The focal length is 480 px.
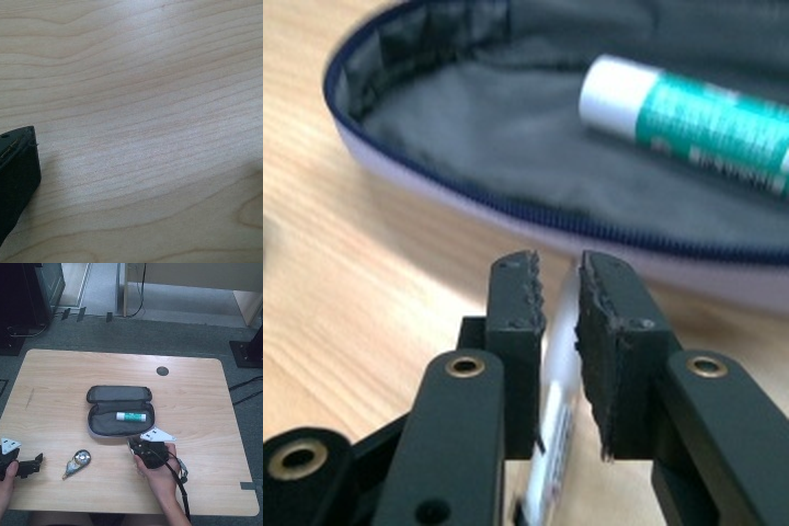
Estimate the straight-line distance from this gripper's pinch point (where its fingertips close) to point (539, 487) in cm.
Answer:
5.1

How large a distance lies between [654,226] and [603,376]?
0.093 m

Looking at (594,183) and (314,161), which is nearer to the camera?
(594,183)

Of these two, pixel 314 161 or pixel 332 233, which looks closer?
pixel 332 233

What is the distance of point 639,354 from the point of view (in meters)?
0.075

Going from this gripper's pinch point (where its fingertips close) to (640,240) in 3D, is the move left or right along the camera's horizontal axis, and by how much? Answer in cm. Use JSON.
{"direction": "right", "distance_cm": 2.0}

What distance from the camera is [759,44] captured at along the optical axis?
0.180 m

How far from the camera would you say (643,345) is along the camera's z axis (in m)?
0.075

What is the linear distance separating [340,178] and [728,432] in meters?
0.195

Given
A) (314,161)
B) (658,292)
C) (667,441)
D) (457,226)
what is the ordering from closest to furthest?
(667,441) → (658,292) → (457,226) → (314,161)

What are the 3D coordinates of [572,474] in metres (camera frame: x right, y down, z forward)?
(0.013, 0.057, 0.129)

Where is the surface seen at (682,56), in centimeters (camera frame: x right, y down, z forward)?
(6.5, -8.6, 19.7)

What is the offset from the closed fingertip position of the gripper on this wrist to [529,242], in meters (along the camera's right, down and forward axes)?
(-0.006, -0.014, 0.061)

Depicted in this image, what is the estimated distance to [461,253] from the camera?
177mm

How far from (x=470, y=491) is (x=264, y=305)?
156 mm

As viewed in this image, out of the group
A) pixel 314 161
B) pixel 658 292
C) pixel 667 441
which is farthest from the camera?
pixel 314 161

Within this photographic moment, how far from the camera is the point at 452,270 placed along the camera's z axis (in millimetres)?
174

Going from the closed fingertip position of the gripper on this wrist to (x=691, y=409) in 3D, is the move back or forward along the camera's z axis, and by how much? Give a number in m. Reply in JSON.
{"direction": "back", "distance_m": 0.050}

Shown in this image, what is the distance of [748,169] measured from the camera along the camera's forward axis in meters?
0.158

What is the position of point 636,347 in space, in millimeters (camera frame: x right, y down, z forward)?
(17, 13, 75)

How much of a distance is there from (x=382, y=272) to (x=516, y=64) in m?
0.119

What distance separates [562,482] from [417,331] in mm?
67

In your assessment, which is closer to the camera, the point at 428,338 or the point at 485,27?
the point at 428,338

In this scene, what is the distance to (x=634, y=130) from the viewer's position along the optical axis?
17.6cm

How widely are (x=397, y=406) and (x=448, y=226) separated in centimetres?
7.1

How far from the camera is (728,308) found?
152mm

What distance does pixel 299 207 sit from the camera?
20.3 centimetres
